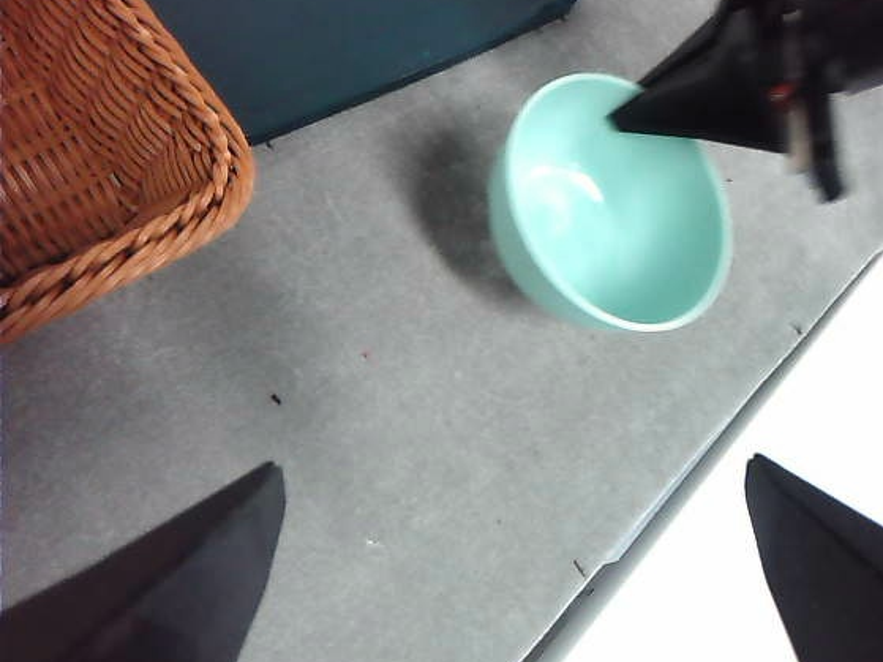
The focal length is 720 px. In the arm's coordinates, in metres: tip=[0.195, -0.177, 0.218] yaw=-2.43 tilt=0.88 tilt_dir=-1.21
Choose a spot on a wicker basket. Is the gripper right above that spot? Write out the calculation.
Wicker basket: at (128, 161)
Where the gripper would land: (329, 582)
Error right in the image ≈ -0.101 m
Error up in the image ≈ 0.152 m
Image right, in the arm's axes = (cos(yaw), sin(yaw)) = (cos(-2.43), sin(-2.43)) = (-0.757, -0.653)
Image up, in the arm's axes = (-sin(yaw), cos(yaw)) = (0.653, -0.757)
Move = error right × image right + error up × image up = -0.101 × (-0.757, -0.653) + 0.152 × (0.653, -0.757) = (0.176, -0.049) m
Goal = tip + move = (0.195, -0.177) + (0.176, -0.049) = (0.371, -0.226) m
Distance to move = √(0.176² + (-0.049)²) = 0.183 m
Lined up (within 0.02 m)? 0.183 ≥ 0.02, so no
